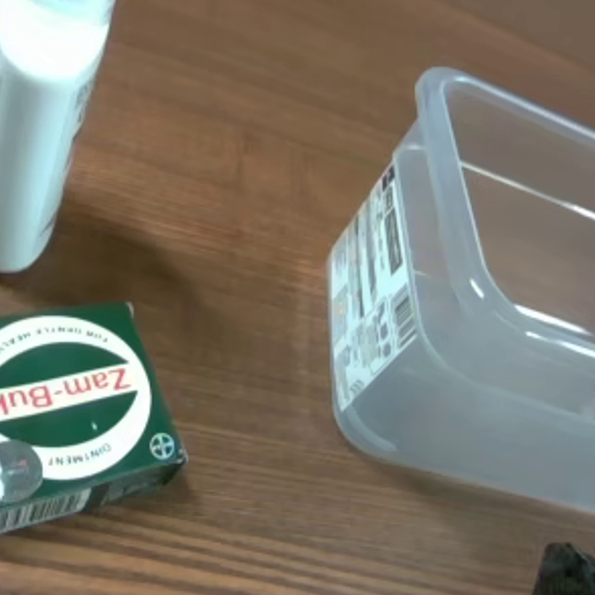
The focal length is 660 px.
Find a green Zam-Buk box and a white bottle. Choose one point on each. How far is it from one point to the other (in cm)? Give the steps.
Green Zam-Buk box: pixel (61, 432), depth ≈ 18.8 cm
White bottle: pixel (51, 9), depth ≈ 17.7 cm
Gap in the image plane ≈ 11.6 cm
Depth gap = 18.8 - 17.7 = 1.1 cm
Total distance = sqrt(gap in the image plane^2 + depth gap^2) = sqrt(11.6^2 + 1.1^2) = 11.7 cm
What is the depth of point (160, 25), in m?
0.385
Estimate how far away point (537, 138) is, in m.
0.250
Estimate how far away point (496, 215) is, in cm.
28.4
